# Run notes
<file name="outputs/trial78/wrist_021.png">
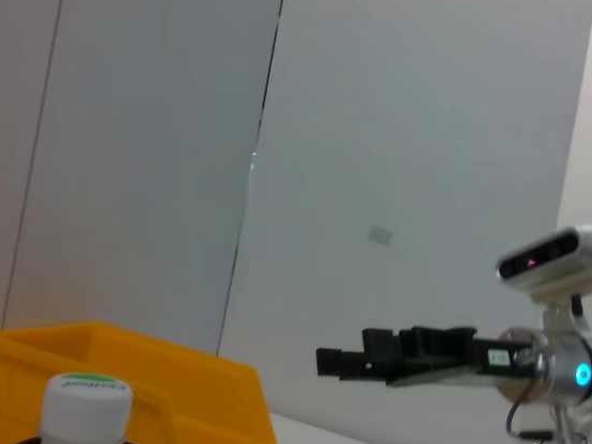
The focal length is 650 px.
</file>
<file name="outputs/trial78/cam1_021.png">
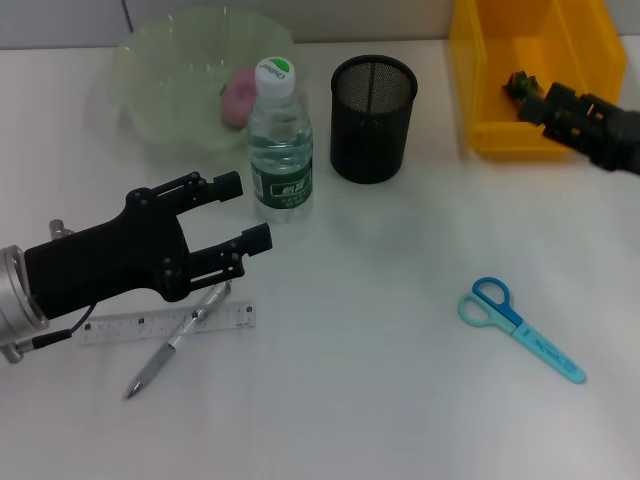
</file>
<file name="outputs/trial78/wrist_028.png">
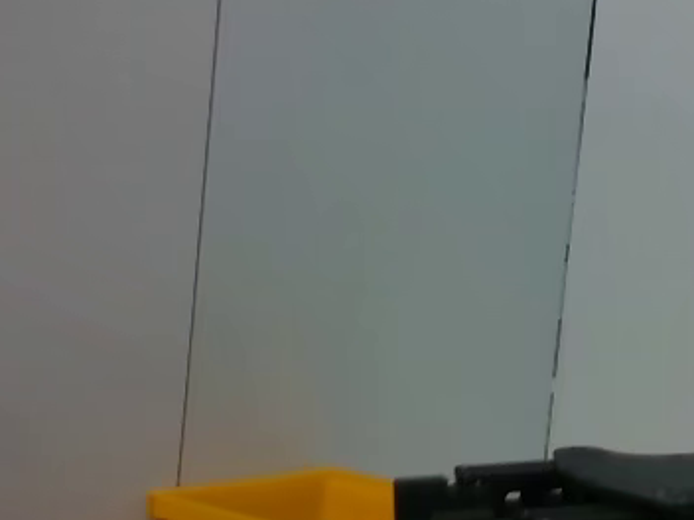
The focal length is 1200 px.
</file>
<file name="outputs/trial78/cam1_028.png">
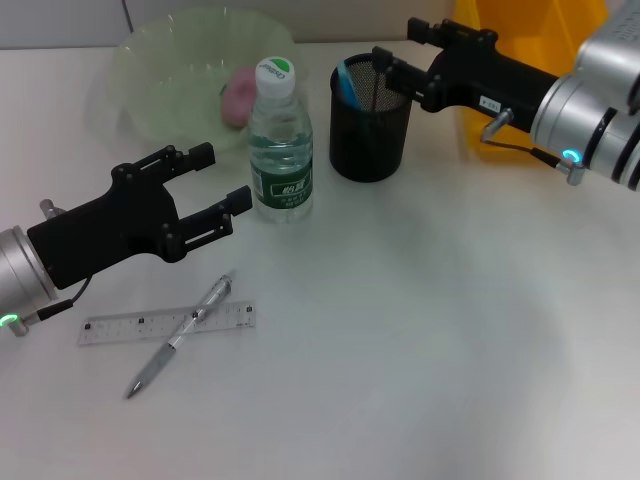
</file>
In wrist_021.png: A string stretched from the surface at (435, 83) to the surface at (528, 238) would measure 8.8 inches.
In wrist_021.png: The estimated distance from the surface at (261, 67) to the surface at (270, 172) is 5.7 inches.
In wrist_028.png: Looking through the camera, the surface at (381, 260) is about 27.5 inches away.
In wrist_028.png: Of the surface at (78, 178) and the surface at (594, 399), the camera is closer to the surface at (78, 178).
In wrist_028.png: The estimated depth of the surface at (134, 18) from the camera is 20.9 inches.
